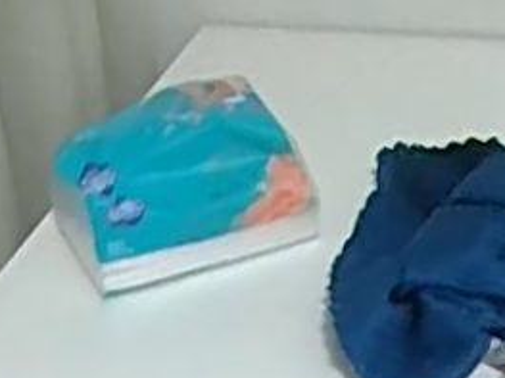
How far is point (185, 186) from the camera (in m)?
0.56
